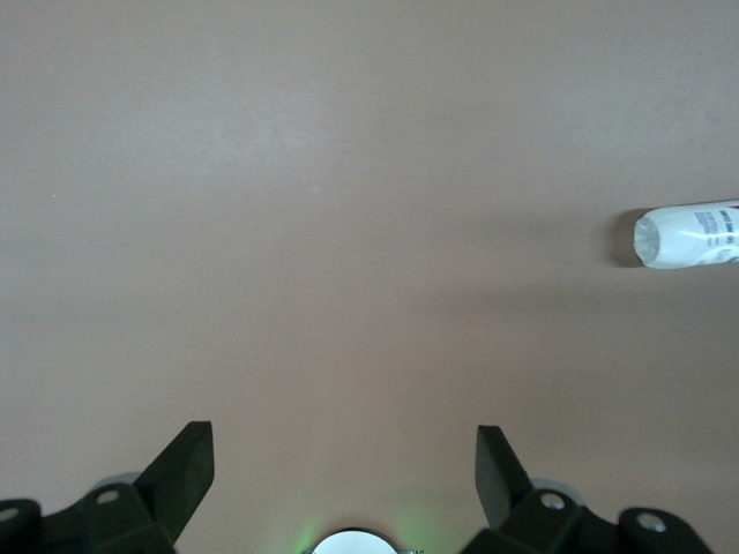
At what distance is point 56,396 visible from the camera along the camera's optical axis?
0.667 m

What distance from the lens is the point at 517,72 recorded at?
0.537m

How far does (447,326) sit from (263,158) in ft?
1.080

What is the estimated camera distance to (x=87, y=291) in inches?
24.61

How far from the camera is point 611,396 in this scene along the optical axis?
63.3cm

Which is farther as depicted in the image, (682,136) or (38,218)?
(38,218)

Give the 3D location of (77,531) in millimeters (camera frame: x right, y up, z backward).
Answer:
(-64, -55, -97)

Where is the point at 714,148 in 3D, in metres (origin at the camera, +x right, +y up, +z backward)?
(0.423, 0.166, -0.550)

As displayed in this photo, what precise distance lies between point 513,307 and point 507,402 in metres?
0.142

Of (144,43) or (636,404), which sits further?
(636,404)

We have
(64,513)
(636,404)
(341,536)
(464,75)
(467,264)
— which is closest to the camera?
(64,513)

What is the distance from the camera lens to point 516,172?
0.565 meters

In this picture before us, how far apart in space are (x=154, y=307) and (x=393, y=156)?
391 millimetres

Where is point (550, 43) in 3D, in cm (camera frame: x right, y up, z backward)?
(21.1, 28.4, -52.8)

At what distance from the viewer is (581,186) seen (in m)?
0.567

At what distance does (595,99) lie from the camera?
542 millimetres

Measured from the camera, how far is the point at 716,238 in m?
0.505

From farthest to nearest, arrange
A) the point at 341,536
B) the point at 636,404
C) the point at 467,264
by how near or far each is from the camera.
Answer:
1. the point at 341,536
2. the point at 636,404
3. the point at 467,264

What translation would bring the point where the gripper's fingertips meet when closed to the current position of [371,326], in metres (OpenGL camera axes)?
(0.008, 0.001, -0.456)

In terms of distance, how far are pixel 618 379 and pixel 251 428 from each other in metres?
0.536

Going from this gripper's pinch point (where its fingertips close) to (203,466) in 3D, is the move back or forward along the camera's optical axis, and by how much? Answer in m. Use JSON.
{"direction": "back", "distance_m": 0.020}

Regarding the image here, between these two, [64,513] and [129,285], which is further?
[129,285]

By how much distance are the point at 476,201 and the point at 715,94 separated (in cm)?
30.8

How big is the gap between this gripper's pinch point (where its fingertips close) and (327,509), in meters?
0.611

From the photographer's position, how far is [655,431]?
25.32 inches

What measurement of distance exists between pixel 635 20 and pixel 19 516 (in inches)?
26.53

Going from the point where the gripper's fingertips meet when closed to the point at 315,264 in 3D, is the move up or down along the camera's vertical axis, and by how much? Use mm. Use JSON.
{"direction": "up", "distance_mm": 85}
